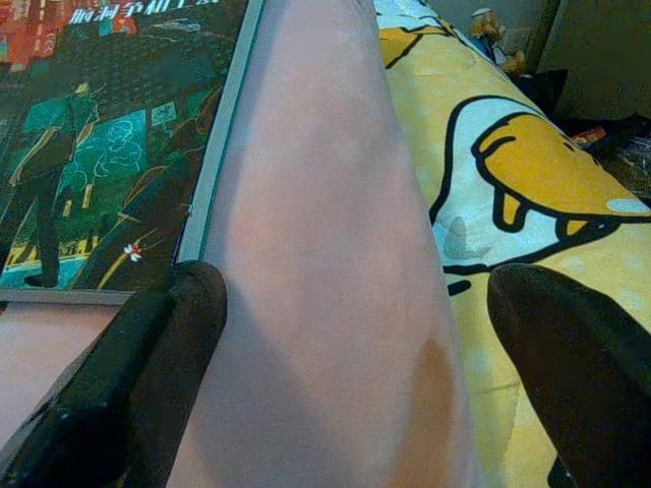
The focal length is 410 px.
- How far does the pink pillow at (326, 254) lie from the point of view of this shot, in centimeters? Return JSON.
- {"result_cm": 12.2}
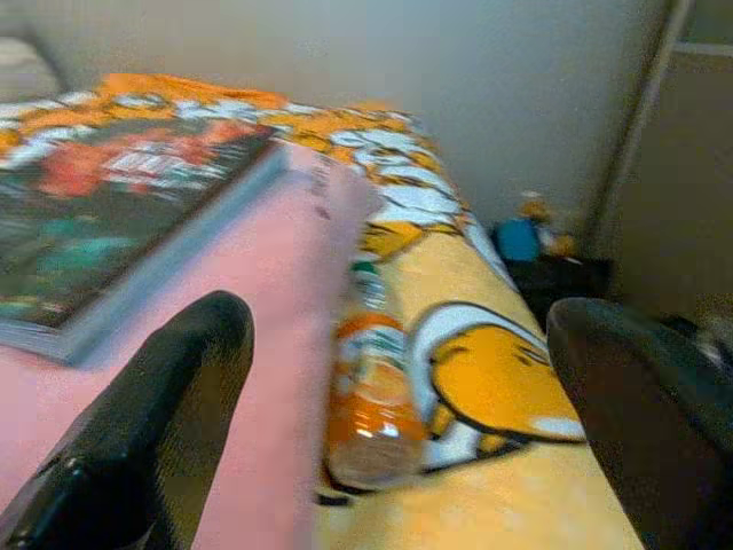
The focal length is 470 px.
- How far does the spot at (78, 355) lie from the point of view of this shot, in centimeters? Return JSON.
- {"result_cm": 18.1}
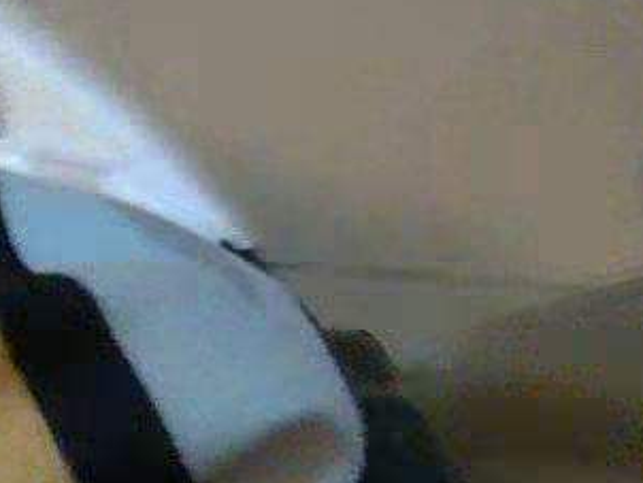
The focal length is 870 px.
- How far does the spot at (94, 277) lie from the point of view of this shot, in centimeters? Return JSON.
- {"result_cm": 6.1}
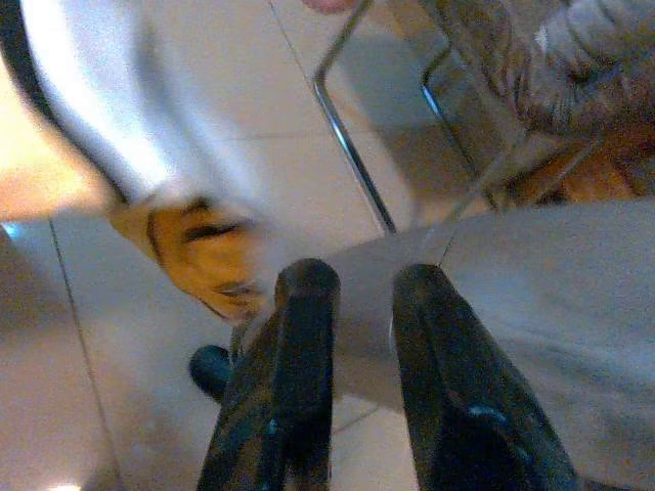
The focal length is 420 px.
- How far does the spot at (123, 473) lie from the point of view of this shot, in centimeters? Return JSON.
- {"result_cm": 53.1}
